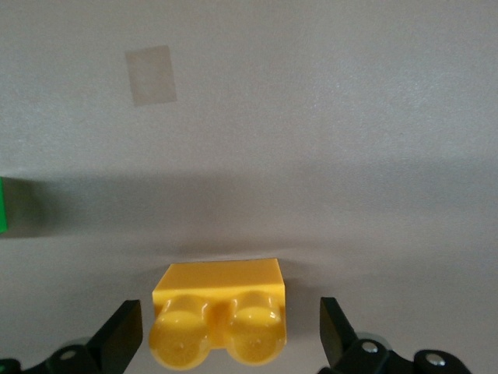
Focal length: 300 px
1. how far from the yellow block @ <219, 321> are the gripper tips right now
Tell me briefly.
1.0 inches from the fingertips.
